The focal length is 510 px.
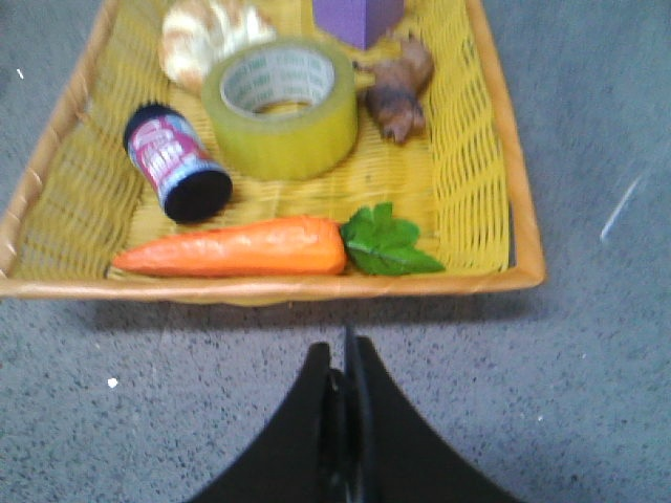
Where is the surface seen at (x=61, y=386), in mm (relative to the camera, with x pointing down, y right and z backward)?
(84, -154, -297)

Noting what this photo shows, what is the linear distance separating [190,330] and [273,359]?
5.5cm

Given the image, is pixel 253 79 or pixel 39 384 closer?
pixel 39 384

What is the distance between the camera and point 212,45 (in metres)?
0.42

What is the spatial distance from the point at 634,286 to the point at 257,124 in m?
0.27

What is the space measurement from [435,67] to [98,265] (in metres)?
0.30

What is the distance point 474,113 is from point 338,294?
0.18m

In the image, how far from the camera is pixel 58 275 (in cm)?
29.1

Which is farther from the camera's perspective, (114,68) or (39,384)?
(114,68)

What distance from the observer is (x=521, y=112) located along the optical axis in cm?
43.2

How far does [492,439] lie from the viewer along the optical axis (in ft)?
0.91

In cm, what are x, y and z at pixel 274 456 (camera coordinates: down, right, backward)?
(3.0, -0.8, -7.1)

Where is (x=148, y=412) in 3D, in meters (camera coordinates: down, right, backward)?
(0.096, -0.102, -0.288)

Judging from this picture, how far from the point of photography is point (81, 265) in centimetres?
30.9

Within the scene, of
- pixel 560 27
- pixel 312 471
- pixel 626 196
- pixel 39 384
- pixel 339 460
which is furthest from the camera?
pixel 560 27

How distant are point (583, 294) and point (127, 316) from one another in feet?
0.94

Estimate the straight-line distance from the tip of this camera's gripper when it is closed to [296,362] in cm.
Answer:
19.3

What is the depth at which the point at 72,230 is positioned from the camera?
312 mm

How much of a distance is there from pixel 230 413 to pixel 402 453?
235mm

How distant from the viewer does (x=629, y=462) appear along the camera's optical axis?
271mm

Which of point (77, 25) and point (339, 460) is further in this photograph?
point (77, 25)

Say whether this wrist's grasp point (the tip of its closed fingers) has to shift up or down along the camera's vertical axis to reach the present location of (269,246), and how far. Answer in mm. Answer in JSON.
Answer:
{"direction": "up", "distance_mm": 28}

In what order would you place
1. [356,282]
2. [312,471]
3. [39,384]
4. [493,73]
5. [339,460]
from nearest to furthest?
[312,471] → [339,460] → [356,282] → [39,384] → [493,73]

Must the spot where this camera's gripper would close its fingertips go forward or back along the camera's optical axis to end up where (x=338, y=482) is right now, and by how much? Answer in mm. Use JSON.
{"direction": "back", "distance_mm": 25}

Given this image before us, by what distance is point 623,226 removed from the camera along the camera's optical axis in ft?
1.19

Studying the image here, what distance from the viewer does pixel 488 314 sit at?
322 mm

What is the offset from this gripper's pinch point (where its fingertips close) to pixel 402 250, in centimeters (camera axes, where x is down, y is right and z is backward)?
(-2.5, 3.6, -17.5)
